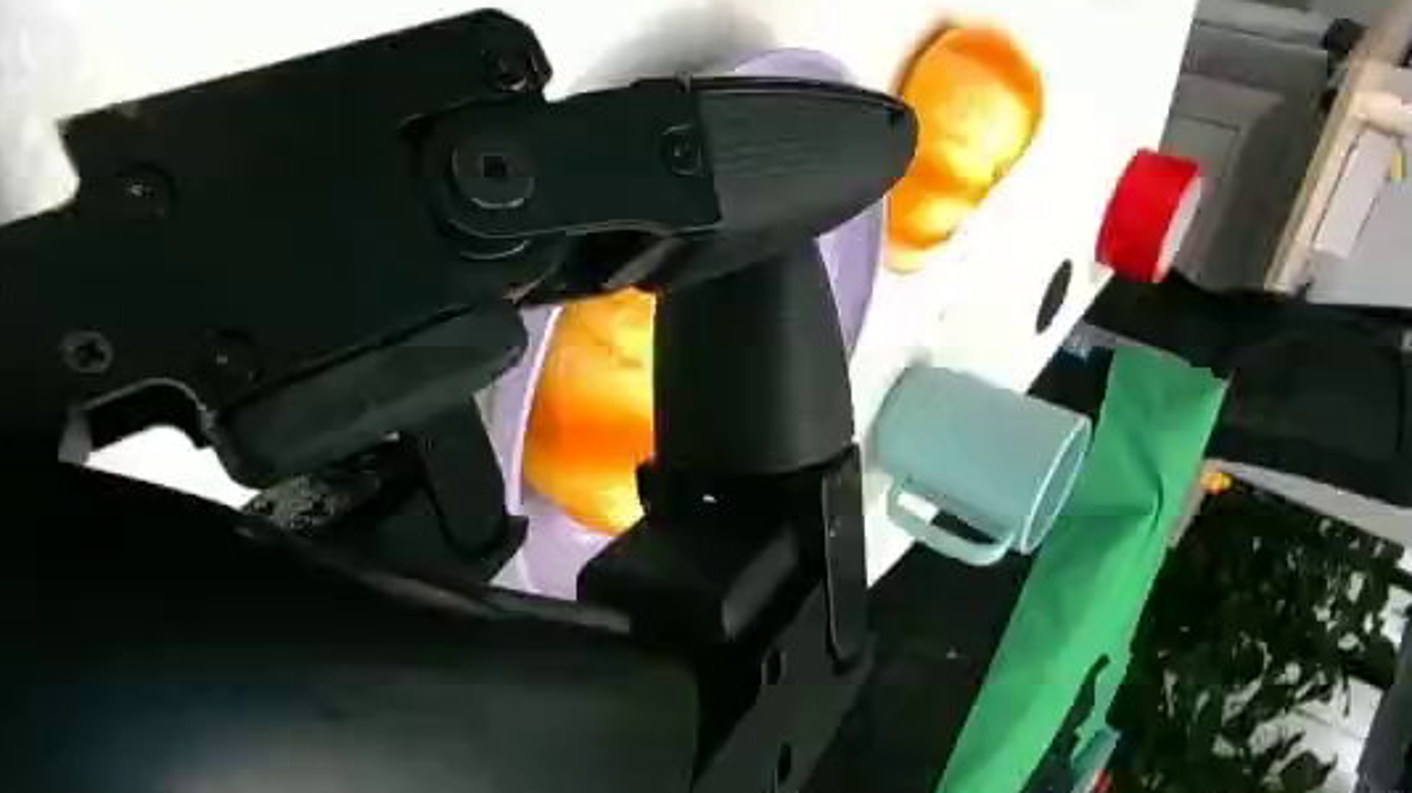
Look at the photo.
1. Does the mug measure less than 90 millimetres from side to side? Yes or no?
no
2. Say the depth of the plate bread.
approx. 277 millimetres
